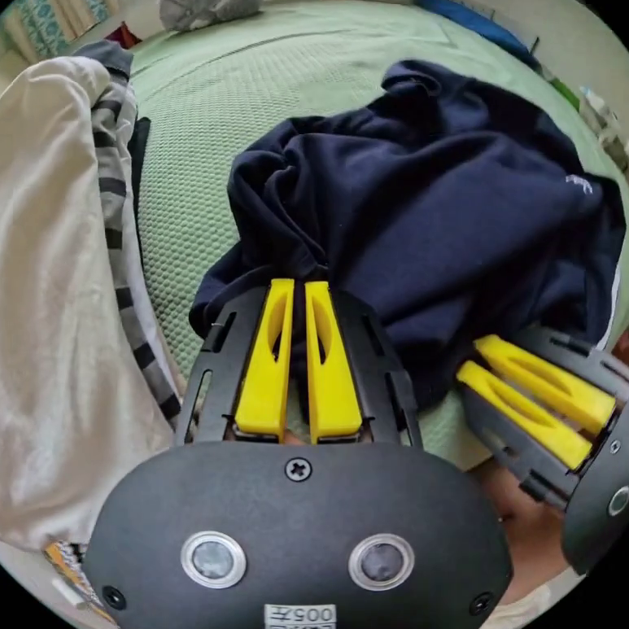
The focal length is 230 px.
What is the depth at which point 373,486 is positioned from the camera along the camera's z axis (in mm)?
47

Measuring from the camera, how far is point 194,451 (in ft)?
0.161

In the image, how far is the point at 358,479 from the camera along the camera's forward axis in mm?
48

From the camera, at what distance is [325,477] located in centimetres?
4.8

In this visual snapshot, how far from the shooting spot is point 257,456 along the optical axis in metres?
0.051

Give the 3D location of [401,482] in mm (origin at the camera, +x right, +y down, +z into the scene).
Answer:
(22, 42, 47)

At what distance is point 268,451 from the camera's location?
0.172 feet

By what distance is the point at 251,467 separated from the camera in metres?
0.049

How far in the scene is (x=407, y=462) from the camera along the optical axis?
5.1cm

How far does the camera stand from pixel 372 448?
0.054 metres
